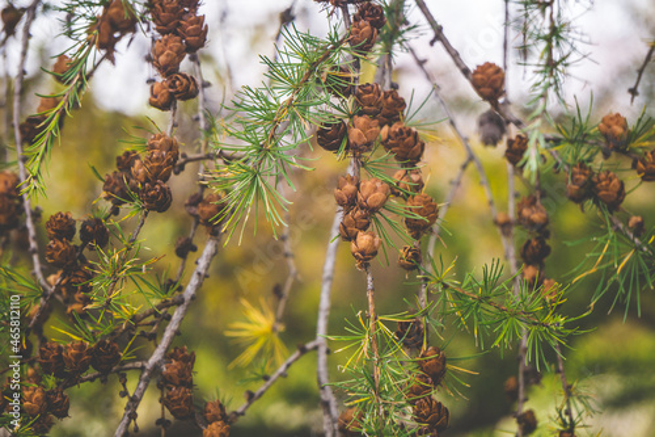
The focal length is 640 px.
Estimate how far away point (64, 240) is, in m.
0.345
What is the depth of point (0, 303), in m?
0.361
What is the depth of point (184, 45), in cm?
33.0
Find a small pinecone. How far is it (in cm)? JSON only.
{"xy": [423, 211], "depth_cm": 30.4}
